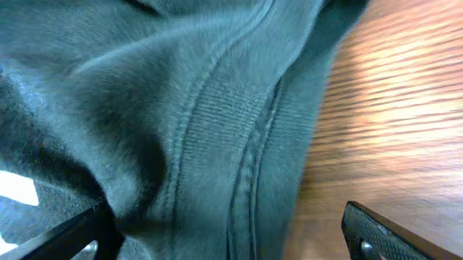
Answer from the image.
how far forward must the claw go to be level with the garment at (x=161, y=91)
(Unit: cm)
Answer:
4.1 cm.
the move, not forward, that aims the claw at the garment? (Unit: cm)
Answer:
3.3 cm to the left and 3.9 cm up.
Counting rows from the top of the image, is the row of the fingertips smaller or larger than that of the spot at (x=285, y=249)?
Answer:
Smaller.
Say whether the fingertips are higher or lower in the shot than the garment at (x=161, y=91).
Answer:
Lower.
